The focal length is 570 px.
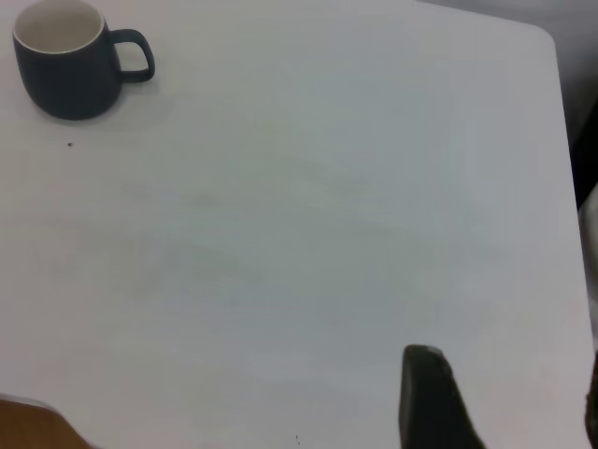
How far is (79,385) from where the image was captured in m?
0.438

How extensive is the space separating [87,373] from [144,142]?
0.228m

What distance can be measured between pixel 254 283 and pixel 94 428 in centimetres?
16.7

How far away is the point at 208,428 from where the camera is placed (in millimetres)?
433

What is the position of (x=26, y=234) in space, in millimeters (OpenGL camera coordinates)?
(-232, -4, -497)

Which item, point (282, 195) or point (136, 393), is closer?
point (136, 393)

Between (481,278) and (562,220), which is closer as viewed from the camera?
(481,278)

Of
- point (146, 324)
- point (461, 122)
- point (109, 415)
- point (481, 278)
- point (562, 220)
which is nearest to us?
point (109, 415)

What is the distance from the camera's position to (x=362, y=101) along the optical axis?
61.5cm

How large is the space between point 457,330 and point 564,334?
96 millimetres

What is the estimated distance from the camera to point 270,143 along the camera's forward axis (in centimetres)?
57.4

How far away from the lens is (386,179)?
56.6cm

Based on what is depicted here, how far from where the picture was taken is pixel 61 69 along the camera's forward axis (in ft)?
1.657

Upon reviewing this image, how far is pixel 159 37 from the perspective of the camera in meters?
0.631

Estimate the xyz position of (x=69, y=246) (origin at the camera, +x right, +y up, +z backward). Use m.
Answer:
(-0.194, -0.015, -0.496)

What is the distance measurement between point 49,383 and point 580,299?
457 mm

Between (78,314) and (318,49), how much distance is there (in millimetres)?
386

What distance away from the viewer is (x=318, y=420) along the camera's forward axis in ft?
1.456

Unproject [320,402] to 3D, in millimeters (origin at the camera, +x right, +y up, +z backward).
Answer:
(21, -137, -451)

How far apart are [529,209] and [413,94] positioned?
0.571 feet

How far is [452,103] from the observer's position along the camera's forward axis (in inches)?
24.66

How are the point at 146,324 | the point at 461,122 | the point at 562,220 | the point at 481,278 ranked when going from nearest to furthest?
the point at 146,324
the point at 481,278
the point at 562,220
the point at 461,122

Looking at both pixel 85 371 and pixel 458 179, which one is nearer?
pixel 85 371
